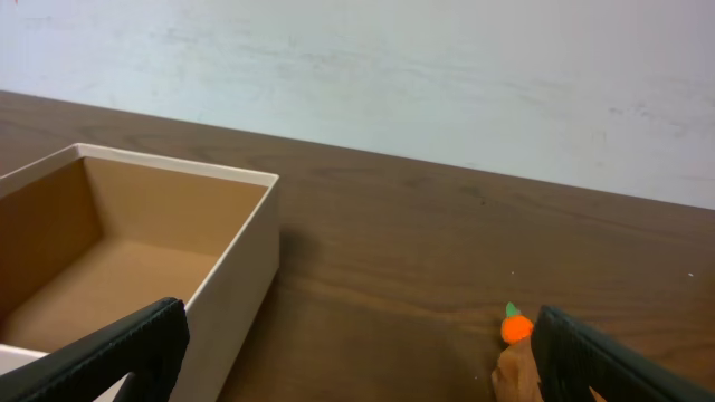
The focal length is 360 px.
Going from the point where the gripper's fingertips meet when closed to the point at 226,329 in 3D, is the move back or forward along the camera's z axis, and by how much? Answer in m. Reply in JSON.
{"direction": "forward", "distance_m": 0.127}

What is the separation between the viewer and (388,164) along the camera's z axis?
1.918ft

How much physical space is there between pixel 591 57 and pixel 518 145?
15.1 centimetres

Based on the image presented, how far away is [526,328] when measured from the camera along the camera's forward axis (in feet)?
0.86

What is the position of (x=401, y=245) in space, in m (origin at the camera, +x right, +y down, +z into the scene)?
(0.053, 0.051, 0.406)

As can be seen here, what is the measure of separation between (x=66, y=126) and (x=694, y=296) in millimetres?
874

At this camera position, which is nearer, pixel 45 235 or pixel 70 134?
pixel 45 235

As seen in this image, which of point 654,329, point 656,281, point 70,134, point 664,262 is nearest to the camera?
point 654,329

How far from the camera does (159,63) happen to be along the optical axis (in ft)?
1.94

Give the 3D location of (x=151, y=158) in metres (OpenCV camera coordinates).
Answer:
(-0.170, -0.035, 0.301)

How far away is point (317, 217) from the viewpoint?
436 mm

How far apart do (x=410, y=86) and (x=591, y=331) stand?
0.52 metres

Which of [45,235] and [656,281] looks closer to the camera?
[45,235]

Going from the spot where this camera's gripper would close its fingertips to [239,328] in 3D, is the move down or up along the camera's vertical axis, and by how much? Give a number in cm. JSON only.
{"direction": "down", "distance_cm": 5.5}

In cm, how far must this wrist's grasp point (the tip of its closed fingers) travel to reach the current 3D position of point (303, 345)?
20.7

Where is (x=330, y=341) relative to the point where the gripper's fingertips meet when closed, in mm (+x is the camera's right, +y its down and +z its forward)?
(-19, 78, 194)

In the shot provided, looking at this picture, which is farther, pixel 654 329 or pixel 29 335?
pixel 654 329

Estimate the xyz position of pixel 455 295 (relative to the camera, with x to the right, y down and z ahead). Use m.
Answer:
(0.097, 0.092, 0.347)

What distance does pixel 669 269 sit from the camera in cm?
42.1

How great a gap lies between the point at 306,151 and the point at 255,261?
35.7 centimetres

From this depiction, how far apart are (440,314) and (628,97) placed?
0.45 metres

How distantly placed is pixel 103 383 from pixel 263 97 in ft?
1.88

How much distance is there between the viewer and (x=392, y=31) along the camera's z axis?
1.701 feet

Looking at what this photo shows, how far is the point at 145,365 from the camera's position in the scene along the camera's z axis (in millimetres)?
79

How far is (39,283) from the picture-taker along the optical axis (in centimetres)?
29.0

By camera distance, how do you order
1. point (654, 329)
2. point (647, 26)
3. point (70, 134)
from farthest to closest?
point (70, 134) → point (647, 26) → point (654, 329)

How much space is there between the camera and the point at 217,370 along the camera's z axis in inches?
8.64
